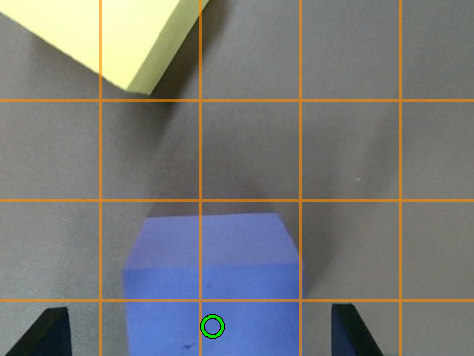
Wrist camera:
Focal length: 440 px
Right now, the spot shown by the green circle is 2.2 cm from the gripper tips.
